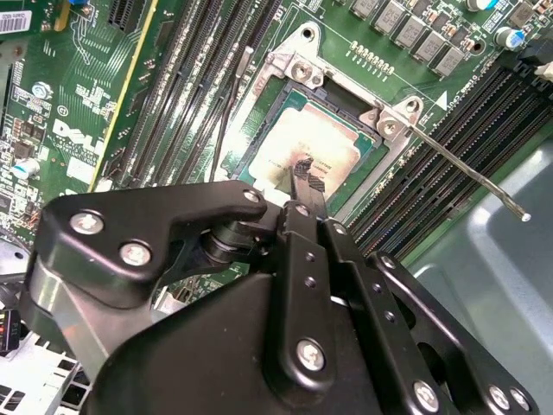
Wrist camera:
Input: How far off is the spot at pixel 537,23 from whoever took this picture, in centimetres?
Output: Roughly 13.3 cm.
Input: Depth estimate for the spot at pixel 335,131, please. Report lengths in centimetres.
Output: Roughly 15.3 cm from the viewpoint.
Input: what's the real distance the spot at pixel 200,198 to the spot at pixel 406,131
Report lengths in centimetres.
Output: Best guess: 10.4 cm.
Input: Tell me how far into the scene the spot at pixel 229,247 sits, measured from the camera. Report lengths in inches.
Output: The spot at pixel 229,247 sits about 4.4 in away.
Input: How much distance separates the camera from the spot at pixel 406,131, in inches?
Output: Close to 6.1 in.
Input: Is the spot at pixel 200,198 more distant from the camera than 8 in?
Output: no
